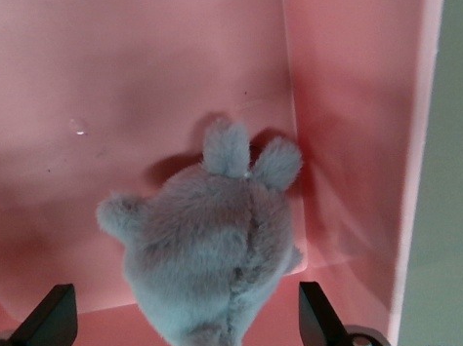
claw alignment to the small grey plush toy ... right 10 mm, up 17 mm
